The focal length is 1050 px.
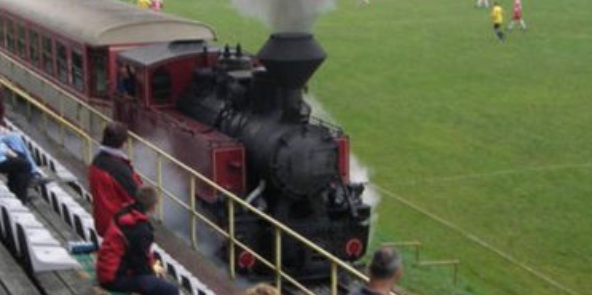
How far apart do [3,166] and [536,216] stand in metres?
11.0

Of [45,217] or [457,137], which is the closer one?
[45,217]

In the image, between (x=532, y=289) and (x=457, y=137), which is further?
(x=457, y=137)

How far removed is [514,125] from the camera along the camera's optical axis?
25.2 m

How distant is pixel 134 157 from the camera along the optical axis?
15448mm

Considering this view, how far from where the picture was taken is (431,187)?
19.7 metres

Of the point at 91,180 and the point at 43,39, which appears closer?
the point at 91,180

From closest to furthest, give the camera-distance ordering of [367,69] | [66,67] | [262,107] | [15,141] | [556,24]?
1. [15,141]
2. [262,107]
3. [66,67]
4. [367,69]
5. [556,24]

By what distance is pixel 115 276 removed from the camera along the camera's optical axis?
714cm

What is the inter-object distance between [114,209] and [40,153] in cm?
658

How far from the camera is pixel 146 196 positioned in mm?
7013

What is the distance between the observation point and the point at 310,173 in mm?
13144

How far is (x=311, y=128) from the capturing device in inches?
527

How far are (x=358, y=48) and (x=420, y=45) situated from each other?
2.40 metres

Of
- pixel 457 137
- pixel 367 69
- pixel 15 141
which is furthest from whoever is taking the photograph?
pixel 367 69

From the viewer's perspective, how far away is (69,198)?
37.0 feet

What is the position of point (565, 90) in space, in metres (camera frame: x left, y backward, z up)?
(-7.47, -29.72, 1.58)

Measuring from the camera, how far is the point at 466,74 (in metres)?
32.4

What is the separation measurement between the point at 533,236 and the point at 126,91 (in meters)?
6.78

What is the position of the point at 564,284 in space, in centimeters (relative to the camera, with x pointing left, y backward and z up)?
(-372, -1477, -191)

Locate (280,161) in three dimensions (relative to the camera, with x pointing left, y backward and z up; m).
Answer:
(0.20, -13.02, -0.18)

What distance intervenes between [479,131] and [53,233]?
16.4 m

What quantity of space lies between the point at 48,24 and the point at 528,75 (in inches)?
690
